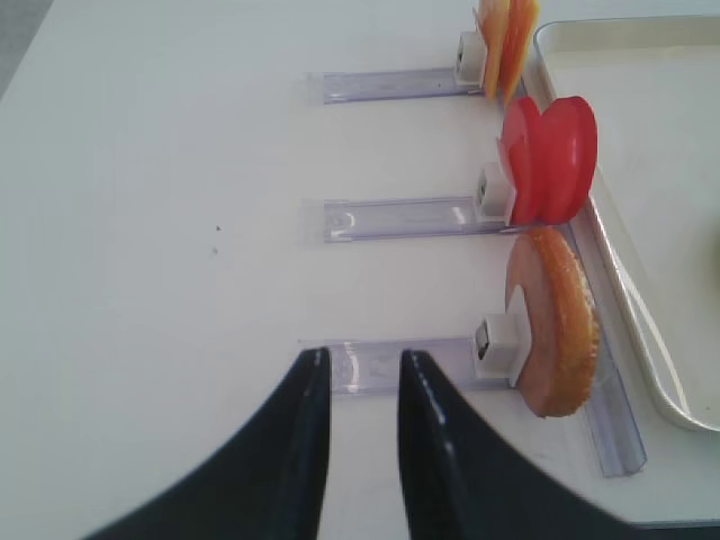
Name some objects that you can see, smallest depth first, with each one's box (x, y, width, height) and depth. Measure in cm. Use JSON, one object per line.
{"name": "brown toy patty", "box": [505, 227, 95, 190], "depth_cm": 24.8}
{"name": "red toy tomato slice", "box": [501, 97, 41, 128], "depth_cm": 34.3}
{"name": "orange toy cheese slice", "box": [477, 0, 33, 99], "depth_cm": 42.1}
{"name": "orange toy cheese slice", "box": [498, 0, 42, 105], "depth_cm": 42.2}
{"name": "white tray", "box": [536, 16, 184, 415], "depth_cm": 46.3}

